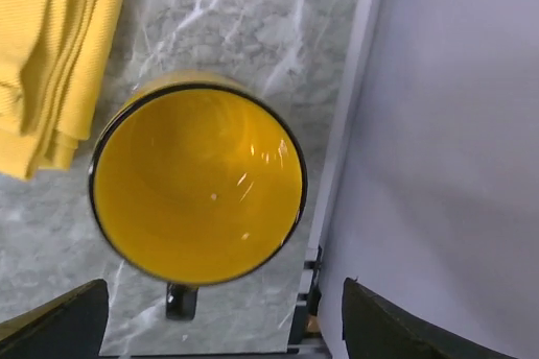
> Would the yellow cloth seen at (32, 130) appear on the left or right if this photo were shown unmirrored?
Left
> If the camera swivels sideways, in which direction, left or right, is the yellow cloth seen at (32, 130) lost before it is ever centred?
Right
